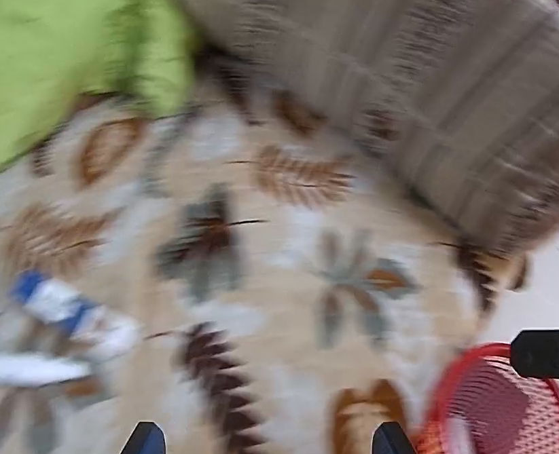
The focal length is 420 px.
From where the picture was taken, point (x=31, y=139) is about 22.4 in away.
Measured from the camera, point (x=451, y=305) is 19.1 in away.
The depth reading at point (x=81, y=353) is 14.7 in.
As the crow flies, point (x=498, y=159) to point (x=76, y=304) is 19.5 in.
